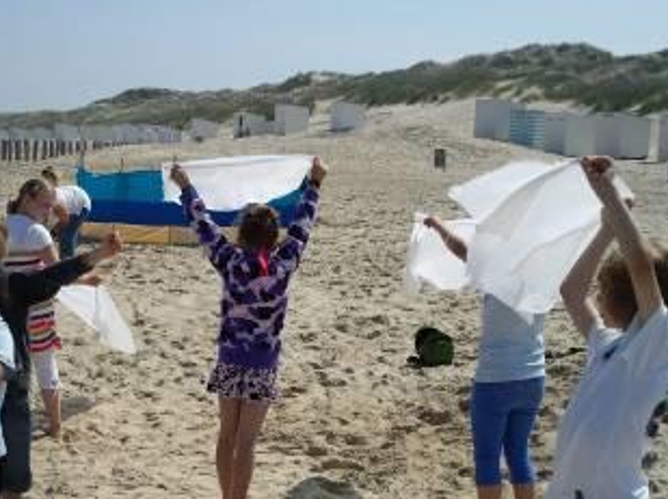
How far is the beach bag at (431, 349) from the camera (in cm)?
711.1
